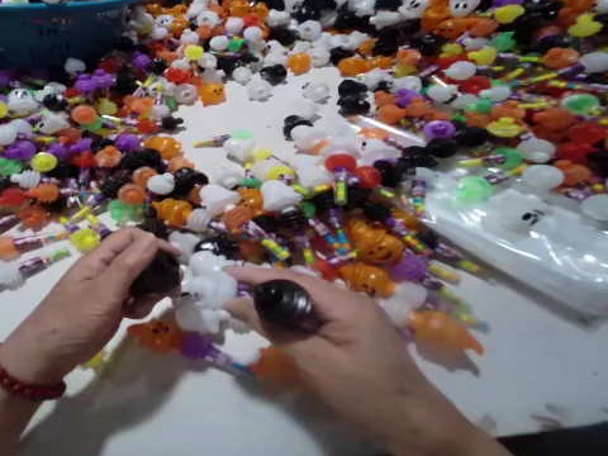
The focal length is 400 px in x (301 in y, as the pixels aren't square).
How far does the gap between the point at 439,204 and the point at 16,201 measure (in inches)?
18.62

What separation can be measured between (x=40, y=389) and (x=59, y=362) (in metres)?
0.026

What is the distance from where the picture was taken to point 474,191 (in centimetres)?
49.7

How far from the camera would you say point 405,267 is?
0.435 metres

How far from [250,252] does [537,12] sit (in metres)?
0.560

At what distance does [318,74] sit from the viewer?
0.659 metres

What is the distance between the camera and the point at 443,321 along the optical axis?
0.397 metres

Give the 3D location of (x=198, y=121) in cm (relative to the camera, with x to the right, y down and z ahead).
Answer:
(-15.2, -20.7, 56.6)

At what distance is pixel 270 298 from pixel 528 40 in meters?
0.625

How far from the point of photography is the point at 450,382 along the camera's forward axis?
431mm

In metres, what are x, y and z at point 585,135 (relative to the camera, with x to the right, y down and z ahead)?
(0.288, -0.139, 0.516)

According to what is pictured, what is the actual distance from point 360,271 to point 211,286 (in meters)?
0.198

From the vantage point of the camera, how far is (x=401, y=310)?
41.7 centimetres

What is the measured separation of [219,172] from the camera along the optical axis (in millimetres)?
484

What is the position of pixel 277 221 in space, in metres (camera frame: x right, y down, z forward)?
(-0.028, -0.008, 0.419)

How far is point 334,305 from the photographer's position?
10.49 inches

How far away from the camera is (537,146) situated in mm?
515
